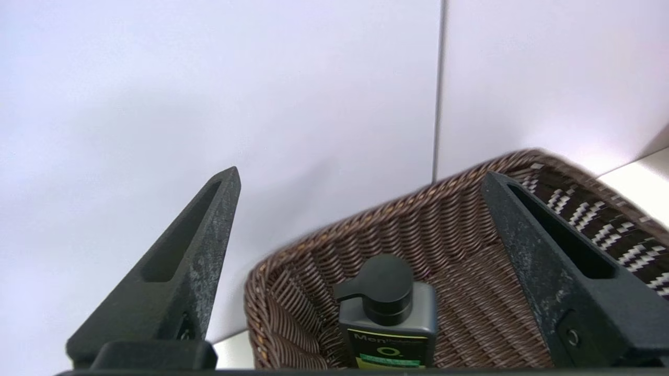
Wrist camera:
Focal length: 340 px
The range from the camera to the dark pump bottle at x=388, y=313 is 19.7 cm.
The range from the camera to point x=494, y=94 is 26.0 cm.
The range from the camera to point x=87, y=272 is 23.5 cm.
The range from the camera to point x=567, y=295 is 7.7 cm.
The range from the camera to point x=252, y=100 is 19.6 cm.
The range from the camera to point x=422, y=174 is 29.2 cm.
